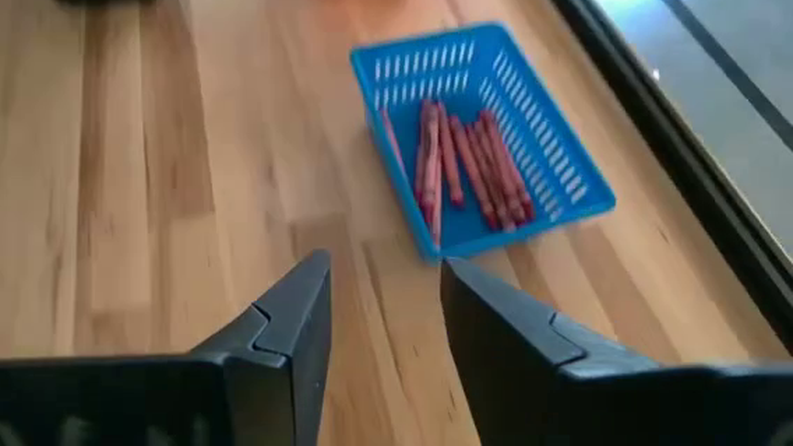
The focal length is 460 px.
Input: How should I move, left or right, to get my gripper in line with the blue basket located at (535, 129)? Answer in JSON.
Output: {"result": "right"}
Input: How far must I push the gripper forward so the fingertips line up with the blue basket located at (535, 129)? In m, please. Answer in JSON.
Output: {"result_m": 0.198}
